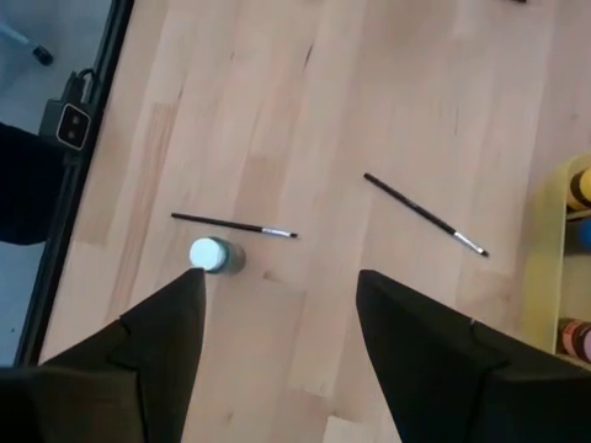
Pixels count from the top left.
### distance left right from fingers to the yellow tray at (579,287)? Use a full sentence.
Centering the tool tip on the yellow tray at (579,287) calls for a sideways translation of 29.5 cm to the right.

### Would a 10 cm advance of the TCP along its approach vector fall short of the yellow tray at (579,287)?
Yes

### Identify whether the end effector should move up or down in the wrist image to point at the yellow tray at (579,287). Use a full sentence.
To point right at the yellow tray at (579,287), the image-frame shift for the gripper is down.

